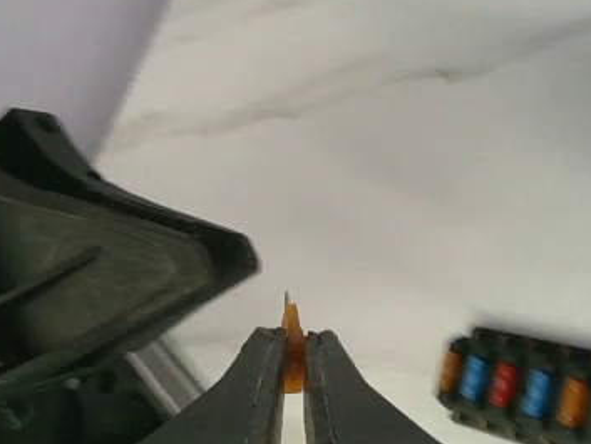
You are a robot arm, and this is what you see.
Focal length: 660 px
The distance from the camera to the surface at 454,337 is 0.360 meters.
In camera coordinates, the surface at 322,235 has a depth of 0.450 meters.
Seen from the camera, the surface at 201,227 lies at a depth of 0.208 meters.
